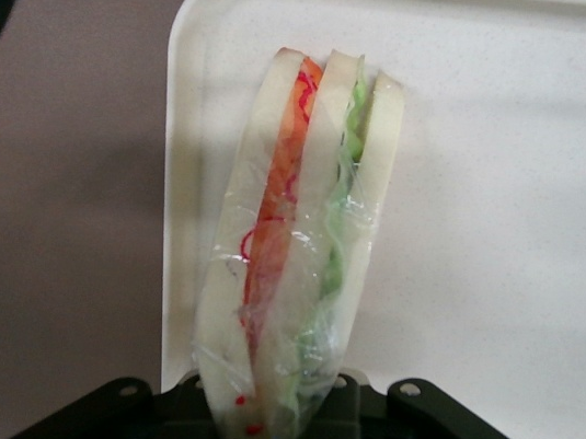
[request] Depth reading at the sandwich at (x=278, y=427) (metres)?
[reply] 0.098
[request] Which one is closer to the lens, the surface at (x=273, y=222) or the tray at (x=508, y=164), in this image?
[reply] surface at (x=273, y=222)
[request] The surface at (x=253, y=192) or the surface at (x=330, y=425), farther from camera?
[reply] surface at (x=253, y=192)
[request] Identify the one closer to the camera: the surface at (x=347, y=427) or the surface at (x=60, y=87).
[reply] surface at (x=347, y=427)
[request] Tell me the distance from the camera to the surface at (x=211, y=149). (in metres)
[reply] 0.183
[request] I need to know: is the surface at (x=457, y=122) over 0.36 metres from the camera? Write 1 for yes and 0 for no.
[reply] 0
